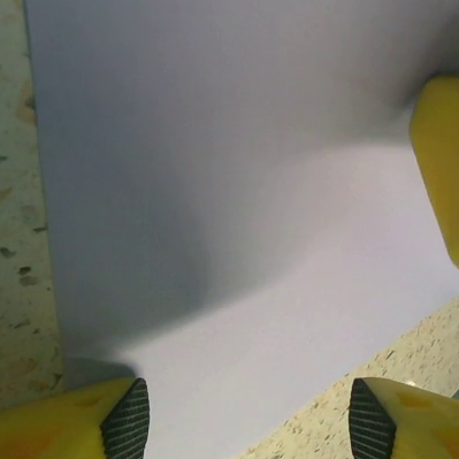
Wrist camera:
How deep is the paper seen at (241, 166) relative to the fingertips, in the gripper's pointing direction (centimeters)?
The gripper's remaining advance to be level with the paper seen at (241, 166) is 1.9 cm.
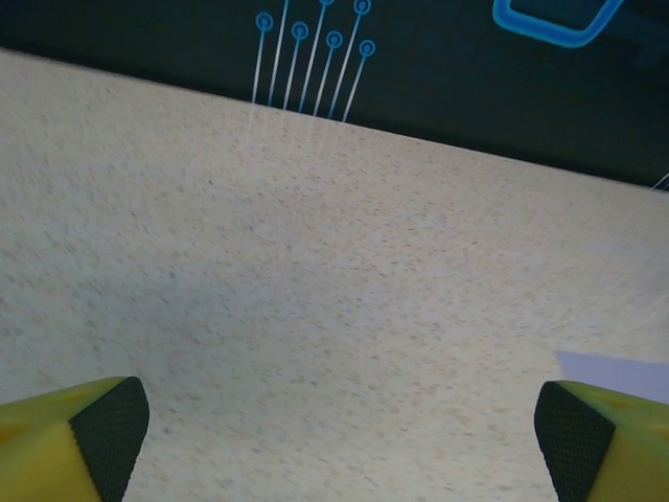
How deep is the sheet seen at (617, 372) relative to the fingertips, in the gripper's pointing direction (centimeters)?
The gripper's remaining advance to be level with the sheet seen at (617, 372) is 20.5 cm.
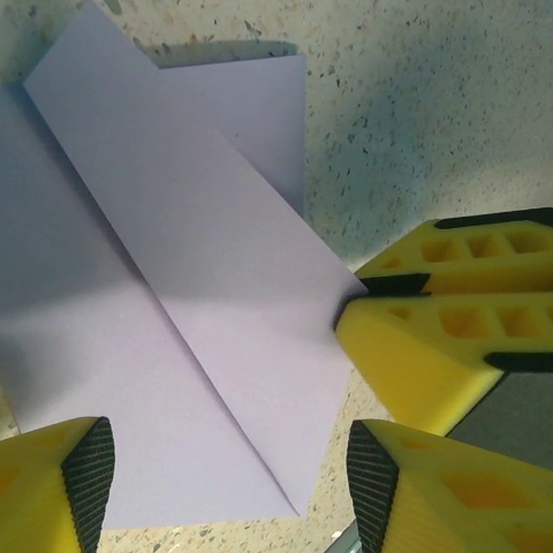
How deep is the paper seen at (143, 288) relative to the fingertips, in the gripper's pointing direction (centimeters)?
The gripper's remaining advance to be level with the paper seen at (143, 288) is 3.0 cm.
